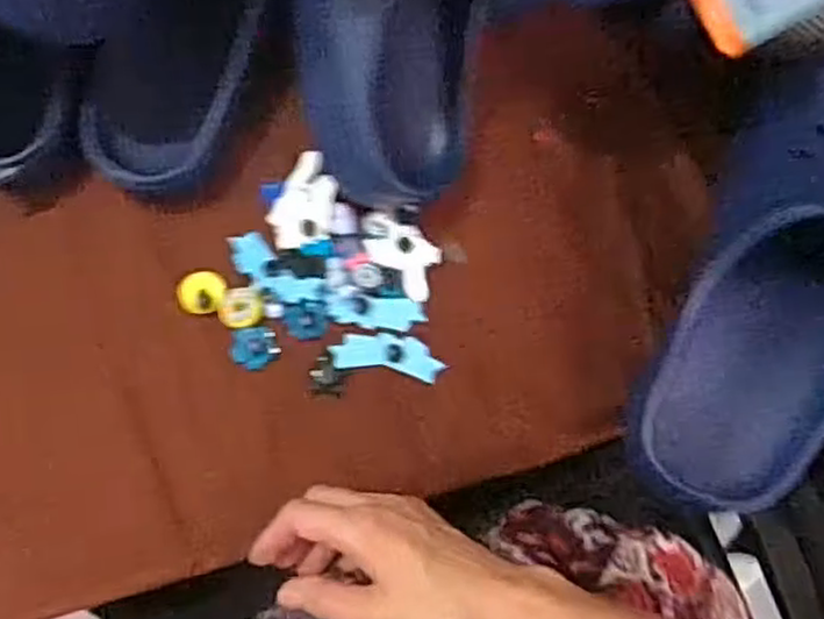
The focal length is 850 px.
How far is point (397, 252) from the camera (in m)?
0.50
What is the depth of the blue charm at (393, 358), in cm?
49.6
